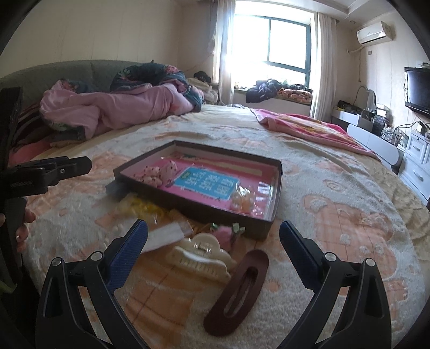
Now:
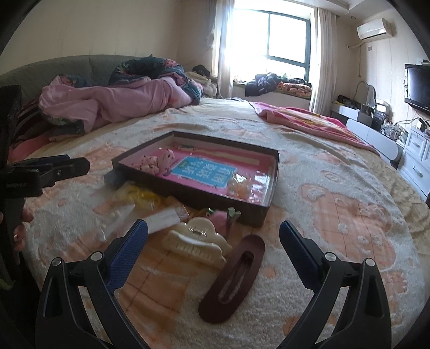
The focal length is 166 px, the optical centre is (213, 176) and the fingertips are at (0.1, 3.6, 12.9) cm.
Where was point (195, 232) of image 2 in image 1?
[200, 249]
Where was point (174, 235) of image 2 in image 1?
[178, 251]
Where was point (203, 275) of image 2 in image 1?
[207, 291]
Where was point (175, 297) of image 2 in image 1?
[181, 312]
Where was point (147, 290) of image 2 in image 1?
[152, 305]
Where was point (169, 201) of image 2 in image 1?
[172, 215]
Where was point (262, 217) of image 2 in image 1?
[266, 230]
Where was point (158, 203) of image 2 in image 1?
[162, 216]
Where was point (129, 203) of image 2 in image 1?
[132, 216]
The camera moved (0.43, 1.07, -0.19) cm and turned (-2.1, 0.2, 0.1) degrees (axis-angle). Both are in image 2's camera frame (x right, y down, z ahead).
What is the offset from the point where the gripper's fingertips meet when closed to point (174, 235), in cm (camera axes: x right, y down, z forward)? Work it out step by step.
Same point in image 1: (178, 251)
Lens distortion: small
Corrected for the turn = (178, 251) rotated by (2.1, -0.2, -0.1) degrees = (178, 244)
Parallax in y = 244 − 235 = 9 px, too small to triangulate
Depth ≈ 15.7 cm
Right of the camera ≈ -3.9 cm
Down from the camera ≈ 6.0 cm
From the fingertips = (right, down, depth) − fingertips = (-3.9, 6.0, 15.7) − (0.1, 3.6, 12.9) = (-4.0, 2.4, 2.8) cm
Between the fingers? no
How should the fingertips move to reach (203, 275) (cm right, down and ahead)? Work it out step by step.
Same point in image 1: (207, 291)
Lens distortion: too large to triangulate
Depth ≈ 14.2 cm
Right of the camera ≈ -1.0 cm
Down from the camera ≈ 9.8 cm
From the fingertips = (right, down, depth) − fingertips = (-1.0, 9.8, 14.2) − (0.1, 3.6, 12.9) = (-1.1, 6.2, 1.3) cm
Between the fingers? no
